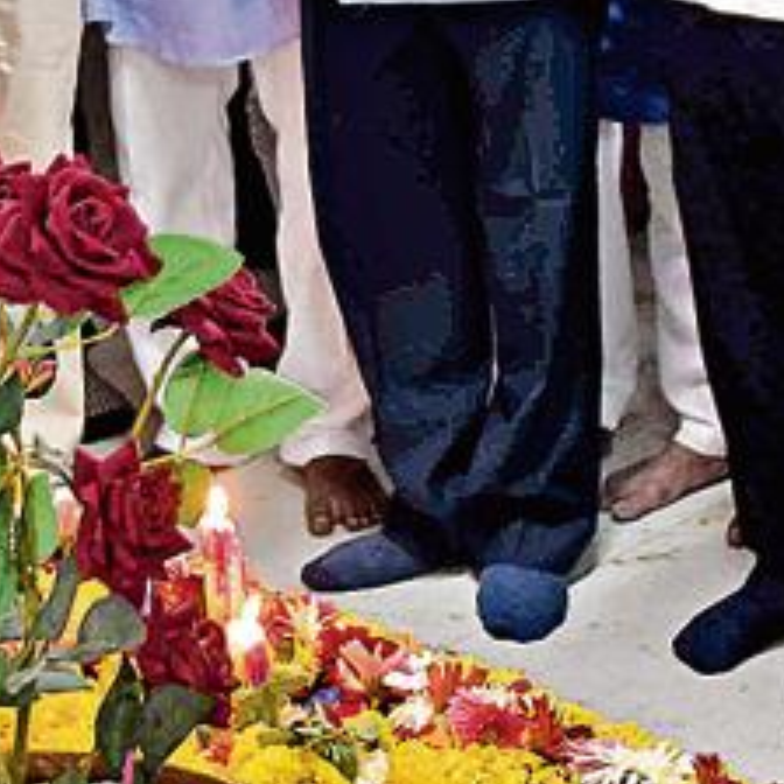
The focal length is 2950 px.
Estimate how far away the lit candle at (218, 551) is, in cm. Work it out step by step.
Edge pixels: (206, 494), (236, 618)
True size ≈ 12.2 cm
Apparent size = √((236 - 206)² + (618 - 494)²) = 128 px
Distance from the camera = focal length · true size / apparent size = 2950 · 12.2 / 128 = 281.2 cm
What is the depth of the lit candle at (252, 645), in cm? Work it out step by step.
Edge pixels: (244, 597), (260, 685)
True size ≈ 8.3 cm
Apparent size = √((260 - 244)² + (685 - 597)²) = 89 px
Distance from the camera = focal length · true size / apparent size = 2950 · 8.3 / 89 = 275.1 cm
